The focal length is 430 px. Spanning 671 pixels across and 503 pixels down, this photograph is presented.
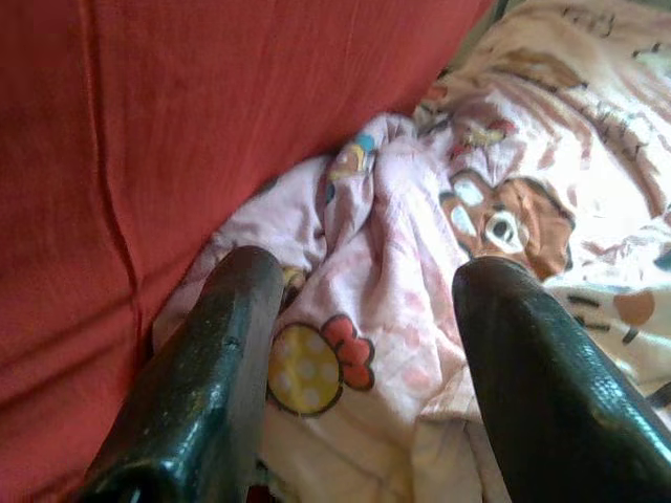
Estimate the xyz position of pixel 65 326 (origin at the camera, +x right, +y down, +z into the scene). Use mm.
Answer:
(-136, 38, 210)

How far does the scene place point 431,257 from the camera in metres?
0.397

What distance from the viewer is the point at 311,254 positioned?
1.246 feet

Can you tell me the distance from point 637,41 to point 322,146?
35.67 inches

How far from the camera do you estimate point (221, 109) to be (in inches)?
8.43

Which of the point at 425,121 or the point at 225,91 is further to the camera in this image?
the point at 425,121

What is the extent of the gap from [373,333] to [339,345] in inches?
1.08

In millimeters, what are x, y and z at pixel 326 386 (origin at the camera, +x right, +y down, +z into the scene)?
(-8, 102, 316)

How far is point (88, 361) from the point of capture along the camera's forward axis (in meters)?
0.264

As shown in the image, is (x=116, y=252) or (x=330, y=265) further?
(x=330, y=265)

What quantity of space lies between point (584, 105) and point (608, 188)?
219 millimetres

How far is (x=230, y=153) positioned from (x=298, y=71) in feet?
0.223

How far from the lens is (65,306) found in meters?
0.201

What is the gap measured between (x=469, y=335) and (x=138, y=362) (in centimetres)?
32.2

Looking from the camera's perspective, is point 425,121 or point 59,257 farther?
point 425,121

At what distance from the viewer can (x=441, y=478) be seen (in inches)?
10.99

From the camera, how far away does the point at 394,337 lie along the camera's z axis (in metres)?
0.313

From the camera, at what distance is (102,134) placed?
15.4 cm

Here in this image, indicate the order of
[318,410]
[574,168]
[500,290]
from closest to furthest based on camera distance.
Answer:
[500,290] < [318,410] < [574,168]

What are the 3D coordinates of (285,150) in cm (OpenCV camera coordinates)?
(-4.6, -8.9, 37.4)

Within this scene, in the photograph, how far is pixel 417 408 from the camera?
29.6 cm

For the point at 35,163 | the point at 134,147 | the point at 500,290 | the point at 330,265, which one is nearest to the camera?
the point at 500,290

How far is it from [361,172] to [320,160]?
0.168 ft
